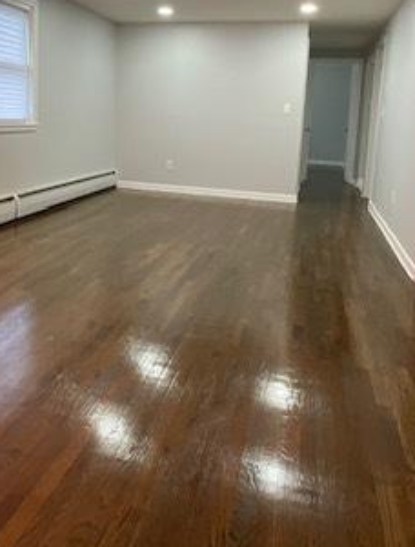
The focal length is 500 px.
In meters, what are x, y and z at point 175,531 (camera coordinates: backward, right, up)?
(-1.60, -0.10, -0.72)

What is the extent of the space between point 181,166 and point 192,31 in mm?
1888

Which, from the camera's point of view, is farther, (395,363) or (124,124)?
(124,124)

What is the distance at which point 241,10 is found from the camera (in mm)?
5578

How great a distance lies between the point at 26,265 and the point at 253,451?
2.46m

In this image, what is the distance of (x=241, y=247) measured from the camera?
4.60 m

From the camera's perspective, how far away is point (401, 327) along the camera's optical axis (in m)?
3.11

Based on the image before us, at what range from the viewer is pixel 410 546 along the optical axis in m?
1.63

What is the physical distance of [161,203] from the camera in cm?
632

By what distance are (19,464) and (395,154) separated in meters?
4.46

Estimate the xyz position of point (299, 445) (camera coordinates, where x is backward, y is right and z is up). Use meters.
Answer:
(-2.02, 0.33, -0.60)

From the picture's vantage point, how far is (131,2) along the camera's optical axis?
17.4 ft

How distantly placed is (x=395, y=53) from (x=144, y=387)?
4789mm

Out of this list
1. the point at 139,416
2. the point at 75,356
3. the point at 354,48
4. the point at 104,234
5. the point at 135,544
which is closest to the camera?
the point at 135,544

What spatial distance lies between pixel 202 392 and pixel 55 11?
4.76 metres

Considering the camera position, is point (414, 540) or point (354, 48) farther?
point (354, 48)

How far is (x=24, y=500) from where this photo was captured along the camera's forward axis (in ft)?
5.44

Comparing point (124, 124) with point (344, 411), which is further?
point (124, 124)

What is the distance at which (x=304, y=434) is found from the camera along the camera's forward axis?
2.08 meters

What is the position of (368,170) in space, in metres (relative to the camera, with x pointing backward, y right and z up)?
(-7.23, 2.30, 1.54)

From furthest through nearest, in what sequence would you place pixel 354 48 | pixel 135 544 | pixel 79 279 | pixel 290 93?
pixel 354 48 > pixel 290 93 > pixel 79 279 > pixel 135 544

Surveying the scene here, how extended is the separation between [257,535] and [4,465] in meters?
0.85

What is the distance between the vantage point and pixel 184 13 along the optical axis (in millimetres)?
5858
